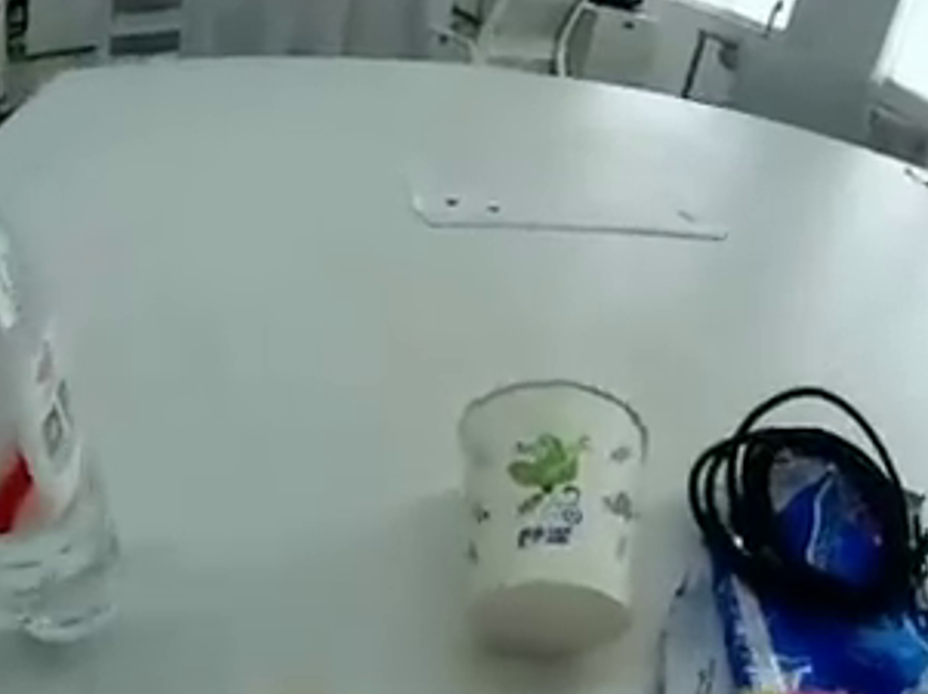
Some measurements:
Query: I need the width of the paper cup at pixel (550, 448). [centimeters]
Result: approximately 5.2 cm
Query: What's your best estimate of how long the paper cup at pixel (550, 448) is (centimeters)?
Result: approximately 9.7 cm
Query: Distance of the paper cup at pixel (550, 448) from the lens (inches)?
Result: approximately 8.5 in
